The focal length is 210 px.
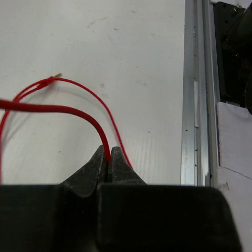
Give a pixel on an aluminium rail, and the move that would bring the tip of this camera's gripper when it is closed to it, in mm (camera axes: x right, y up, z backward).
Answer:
(196, 105), offset (104, 46, -130)

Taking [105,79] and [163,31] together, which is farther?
[163,31]

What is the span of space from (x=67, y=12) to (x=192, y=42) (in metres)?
0.20

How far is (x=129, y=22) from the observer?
1.022ft

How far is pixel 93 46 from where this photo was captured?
0.28 meters

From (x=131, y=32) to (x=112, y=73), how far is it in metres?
0.08

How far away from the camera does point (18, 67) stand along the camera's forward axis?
0.797 feet

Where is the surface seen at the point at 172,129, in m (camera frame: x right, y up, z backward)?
(0.057, -0.004, -0.254)

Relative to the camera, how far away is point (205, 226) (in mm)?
31

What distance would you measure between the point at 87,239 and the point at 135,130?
7.14 inches

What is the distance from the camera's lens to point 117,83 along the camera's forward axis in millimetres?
263

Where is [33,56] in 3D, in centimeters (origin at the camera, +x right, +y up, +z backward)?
(-11.6, 8.7, -25.3)

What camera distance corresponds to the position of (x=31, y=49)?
257 mm

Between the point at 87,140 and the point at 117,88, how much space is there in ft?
0.26

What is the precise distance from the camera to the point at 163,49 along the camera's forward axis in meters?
0.30

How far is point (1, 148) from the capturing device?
202mm

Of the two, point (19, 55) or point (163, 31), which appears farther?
point (163, 31)

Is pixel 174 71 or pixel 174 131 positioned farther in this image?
pixel 174 71
